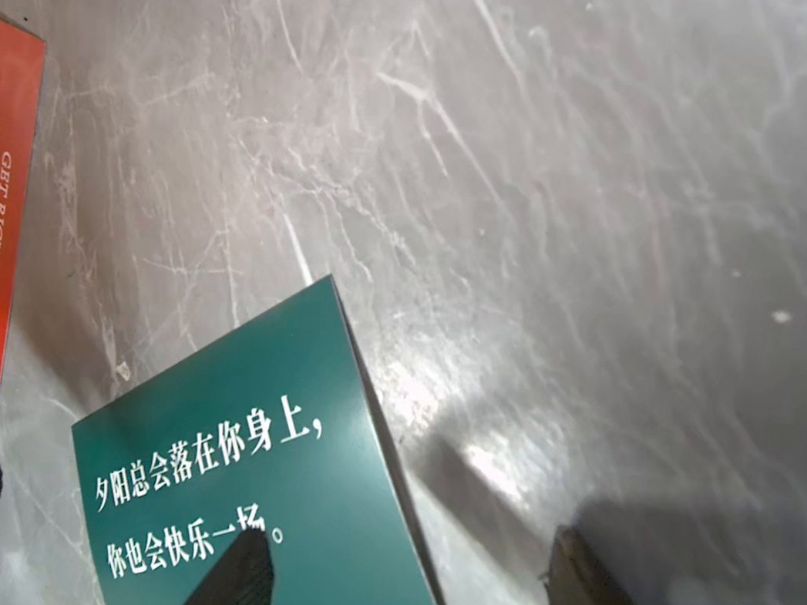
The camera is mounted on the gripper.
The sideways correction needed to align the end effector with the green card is 4.6cm left.
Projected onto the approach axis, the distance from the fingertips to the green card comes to 4.5cm.
